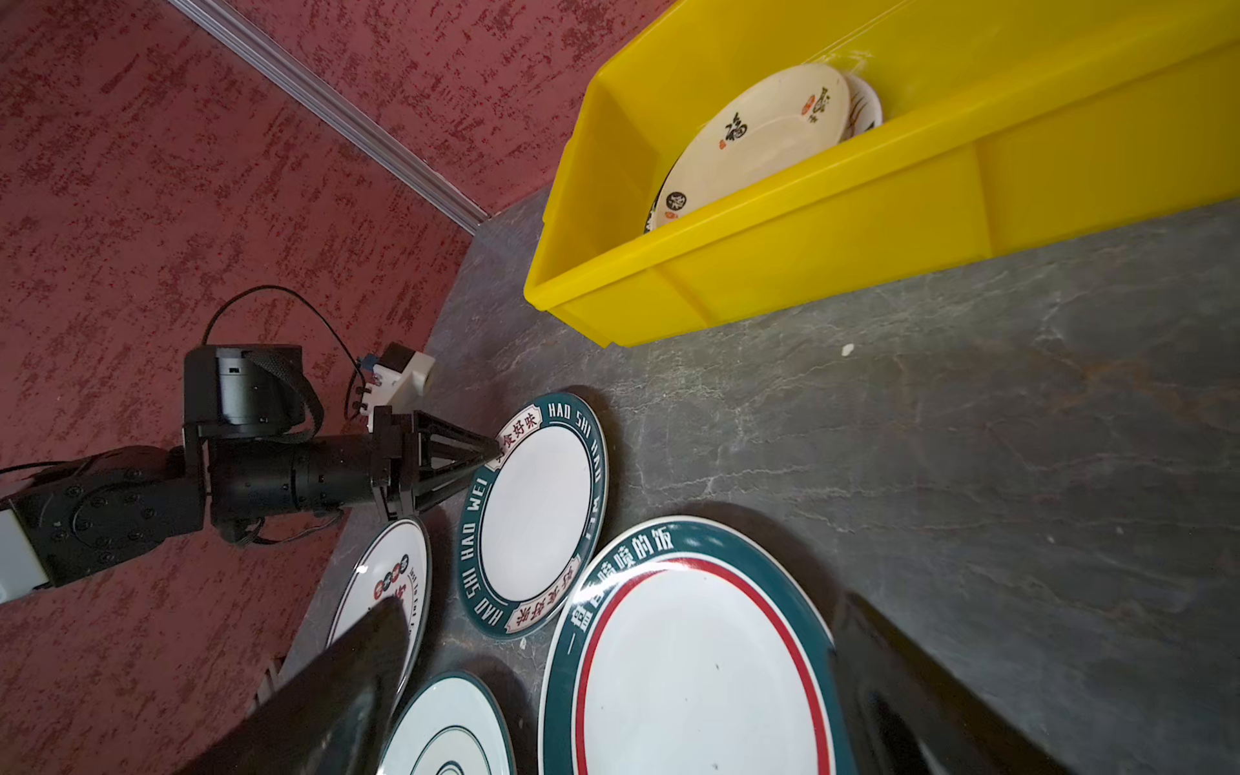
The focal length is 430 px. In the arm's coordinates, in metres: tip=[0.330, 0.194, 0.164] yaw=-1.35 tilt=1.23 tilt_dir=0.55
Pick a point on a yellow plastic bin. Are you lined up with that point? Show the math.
Yellow plastic bin: at (1061, 127)
Going straight down, the gripper lands at: (850, 679)
Error right in the picture ≈ 0.138 m
Error up in the picture ≈ 0.142 m
Picture right, in the arm's axes = (cos(yaw), sin(yaw)) = (cos(-1.35), sin(-1.35)) = (0.219, -0.976)
Picture up, in the arm's axes = (-sin(yaw), cos(yaw)) = (0.976, 0.219)
Move = error right * picture right + error up * picture up = 0.138 * (0.219, -0.976) + 0.142 * (0.976, 0.219) = (0.169, -0.104) m
Target = tip + move = (0.330, 0.194) + (0.169, -0.104) = (0.499, 0.090) m
Length of the move = sqrt(0.169^2 + (-0.104)^2) = 0.198 m
Lined up (within 0.02 m)? 0.198 >= 0.02, so no
